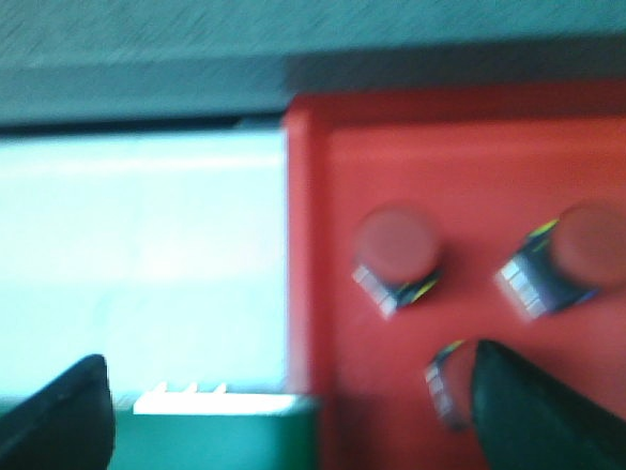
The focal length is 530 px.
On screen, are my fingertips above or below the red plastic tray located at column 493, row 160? below
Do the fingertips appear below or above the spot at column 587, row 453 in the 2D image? above
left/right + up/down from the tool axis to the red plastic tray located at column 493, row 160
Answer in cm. right 11.6 cm and up 0.9 cm
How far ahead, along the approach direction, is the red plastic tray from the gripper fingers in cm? roughly 21.1 cm
